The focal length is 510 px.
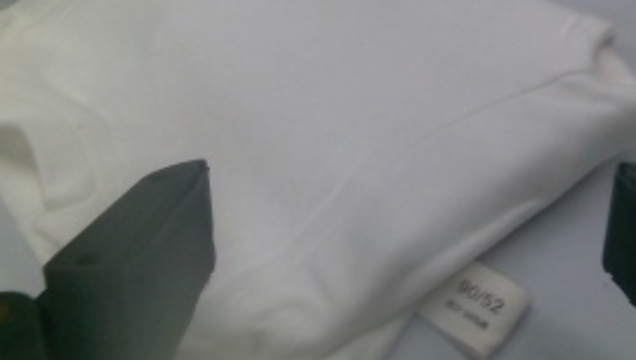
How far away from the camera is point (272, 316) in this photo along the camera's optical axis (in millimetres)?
148

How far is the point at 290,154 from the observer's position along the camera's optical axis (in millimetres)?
182

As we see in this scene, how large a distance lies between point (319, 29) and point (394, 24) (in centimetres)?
3.4

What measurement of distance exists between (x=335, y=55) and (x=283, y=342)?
4.44 inches

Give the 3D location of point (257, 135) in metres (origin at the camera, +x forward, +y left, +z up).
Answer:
(0.193, 0.022, 0.017)

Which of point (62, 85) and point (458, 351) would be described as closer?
point (458, 351)

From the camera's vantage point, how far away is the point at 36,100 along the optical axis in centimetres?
24.2

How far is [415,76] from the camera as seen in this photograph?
0.583 ft

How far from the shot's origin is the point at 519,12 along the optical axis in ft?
0.562

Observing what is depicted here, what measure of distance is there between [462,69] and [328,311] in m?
0.091

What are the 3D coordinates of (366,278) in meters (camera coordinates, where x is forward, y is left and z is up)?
(0.145, -0.014, -0.028)

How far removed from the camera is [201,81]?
0.221 m

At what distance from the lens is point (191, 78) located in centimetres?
22.4

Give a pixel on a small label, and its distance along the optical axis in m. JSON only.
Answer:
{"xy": [474, 309], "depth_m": 0.132}

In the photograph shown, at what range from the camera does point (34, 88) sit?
0.247m

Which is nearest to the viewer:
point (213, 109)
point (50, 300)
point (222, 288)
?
point (50, 300)

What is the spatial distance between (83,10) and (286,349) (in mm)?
225
